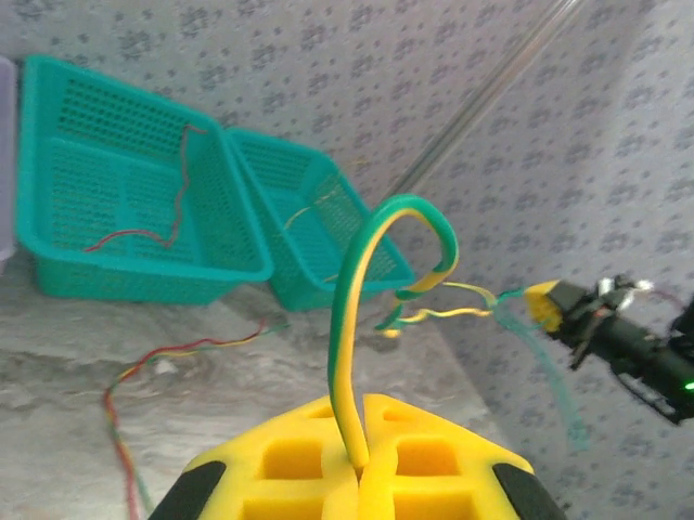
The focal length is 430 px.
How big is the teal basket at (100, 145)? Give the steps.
Real size ~ 26.8 cm
Edges: (18, 175), (244, 188)
Apparent size = sqrt((244 - 18)**2 + (188 - 175)**2) = 226 px
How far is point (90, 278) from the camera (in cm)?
42.4
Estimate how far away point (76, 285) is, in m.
0.431
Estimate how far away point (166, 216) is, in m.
0.630
